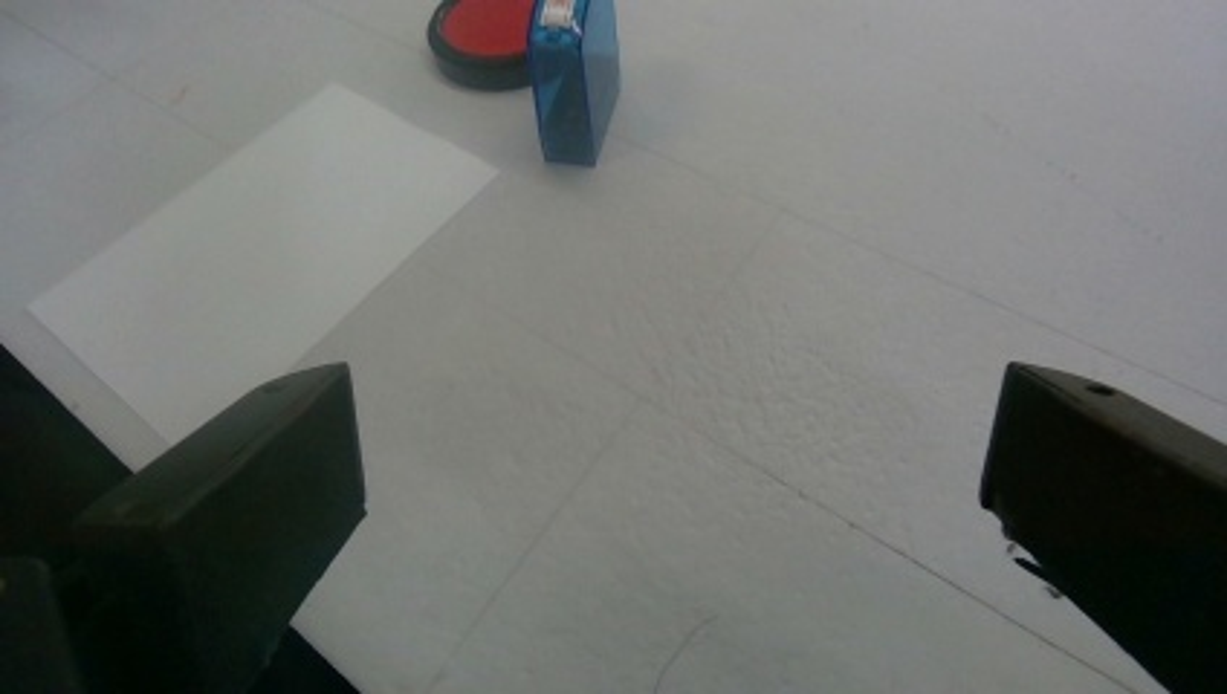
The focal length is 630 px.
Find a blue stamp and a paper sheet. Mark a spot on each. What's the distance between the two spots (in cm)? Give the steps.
Blue stamp: pixel (574, 79), depth ≈ 21.4 cm
Paper sheet: pixel (261, 261), depth ≈ 23.4 cm
Gap in the image plane ≈ 13.2 cm
Depth gap = 23.4 − 21.4 = 2.0 cm
Total distance = √(gap in the image plane² + depth gap²) = √(13.2² + 2.0²) = 13.4 cm
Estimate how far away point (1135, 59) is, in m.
0.259
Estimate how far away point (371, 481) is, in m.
0.188
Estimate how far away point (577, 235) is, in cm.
23.0
